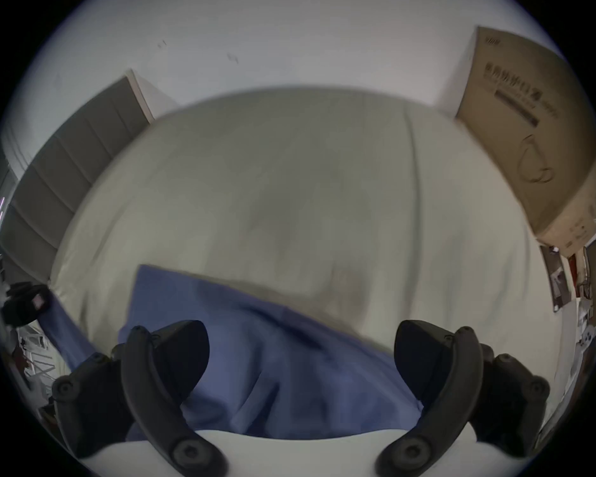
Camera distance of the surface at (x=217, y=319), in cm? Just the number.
14.1
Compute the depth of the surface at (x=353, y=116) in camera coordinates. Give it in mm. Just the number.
322
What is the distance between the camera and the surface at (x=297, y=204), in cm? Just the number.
20.4
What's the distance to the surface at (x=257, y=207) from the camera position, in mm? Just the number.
205
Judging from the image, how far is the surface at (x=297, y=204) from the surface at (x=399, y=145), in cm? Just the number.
23.2
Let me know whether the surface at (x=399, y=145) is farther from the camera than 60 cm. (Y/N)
N
